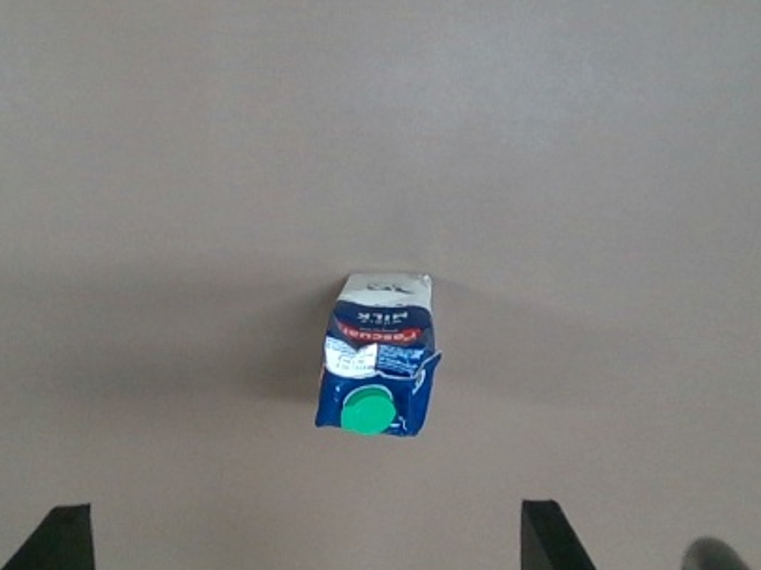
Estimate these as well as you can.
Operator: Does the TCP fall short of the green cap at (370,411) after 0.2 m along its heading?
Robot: yes
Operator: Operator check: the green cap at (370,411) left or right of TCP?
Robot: Should be right.
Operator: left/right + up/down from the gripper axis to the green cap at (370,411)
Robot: Shift 0.023 m to the right and 0.075 m down.
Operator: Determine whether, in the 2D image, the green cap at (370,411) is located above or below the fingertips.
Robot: The green cap at (370,411) appears above the fingertips in the 2D image.
